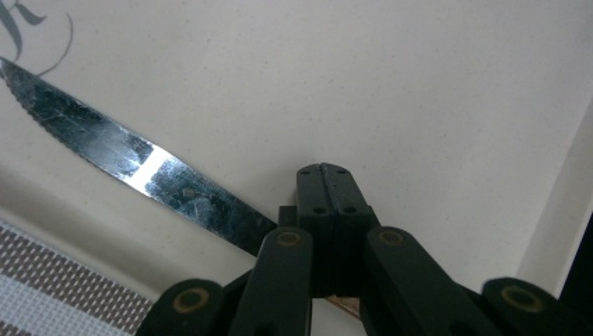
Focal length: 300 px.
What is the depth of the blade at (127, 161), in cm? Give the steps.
True size ≈ 1.5 cm
Edges: (117, 179), (141, 137)
Apparent size = √((141 - 117)² + (179 - 137)²) = 48 px
Distance from the camera = focal length · true size / apparent size = 300 · 1.5 / 48 = 9.4 cm
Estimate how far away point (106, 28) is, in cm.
10.1
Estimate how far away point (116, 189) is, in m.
0.098
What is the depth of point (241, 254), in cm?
10.4
